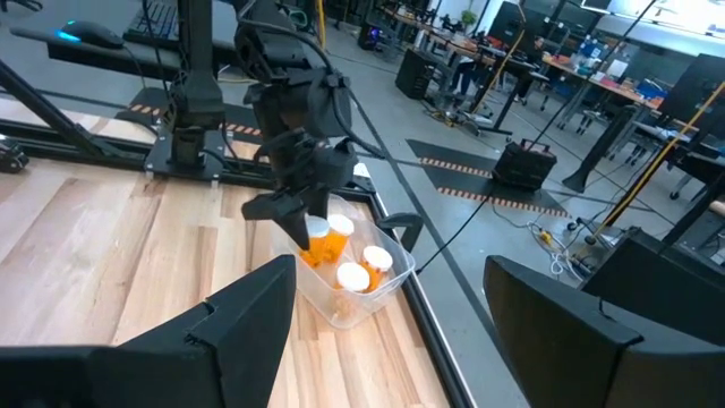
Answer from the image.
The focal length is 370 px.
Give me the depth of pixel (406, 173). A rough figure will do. The camera is 304 centimeters from pixel (406, 173).
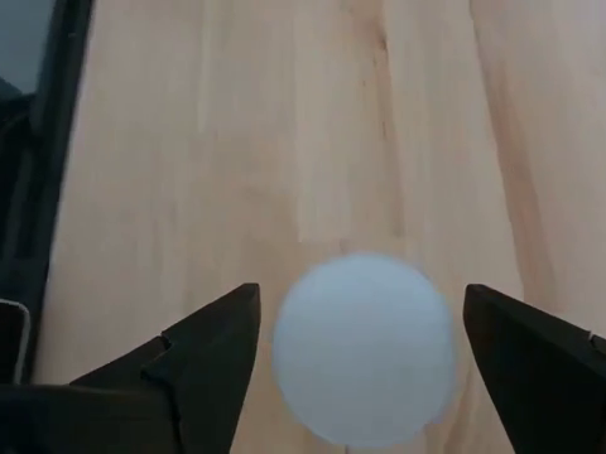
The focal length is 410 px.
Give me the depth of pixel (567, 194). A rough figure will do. The camera is 17 centimeters from pixel (567, 194).
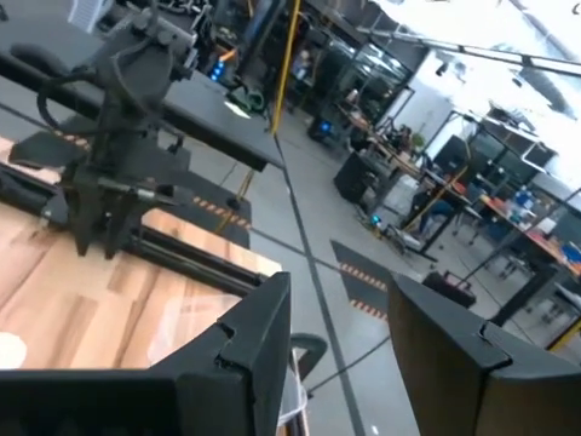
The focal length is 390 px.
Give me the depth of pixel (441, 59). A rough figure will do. The camera is 573 centimeters from pixel (441, 59).
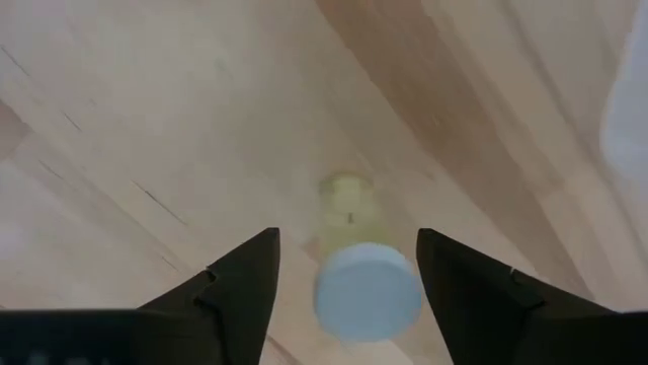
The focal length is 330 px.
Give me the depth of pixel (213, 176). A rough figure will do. The camera is 13 centimeters from pixel (213, 176).
